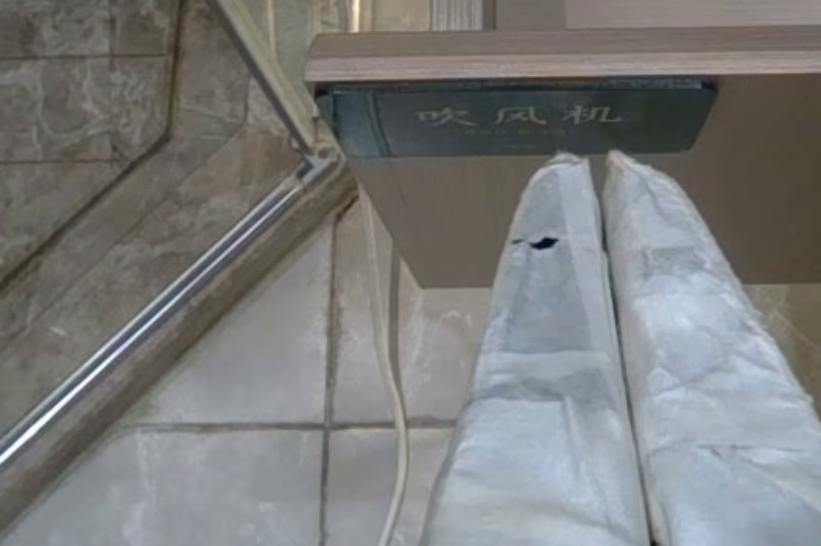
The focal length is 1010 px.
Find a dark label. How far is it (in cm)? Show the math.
Location: (522, 115)
Edge pixels: (334, 123), (710, 113)
Apparent size = √((710 − 334)² + (123 − 113)²) = 376 px
Physical size ≈ 8.3 cm
Depth = focal length × physical size / apparent size = 1010 × 8.3 / 376 = 22.3 cm
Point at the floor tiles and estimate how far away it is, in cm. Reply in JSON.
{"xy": [131, 537], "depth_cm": 50.8}
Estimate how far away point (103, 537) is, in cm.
50.8
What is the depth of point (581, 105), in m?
0.22
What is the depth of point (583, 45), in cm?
20.5
